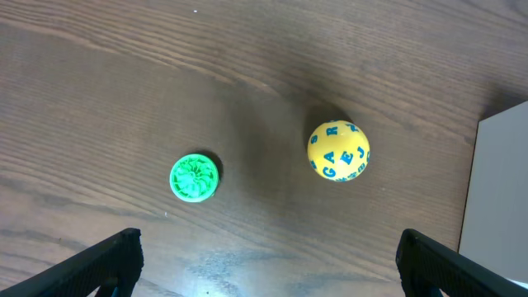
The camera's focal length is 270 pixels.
how wide the yellow lettered ball near <338, 141> is? 6.2 centimeters.
Could you tell me whether the green disc toy near <193, 180> would fit into a gap 2 centimeters wide? Answer yes or no. No.
Could you estimate how far the yellow lettered ball near <338, 141> is from the camera? 26.3 centimeters.
Now find how far the yellow lettered ball near <338, 141> is from the green disc toy near <193, 180>. 15.6 centimeters.
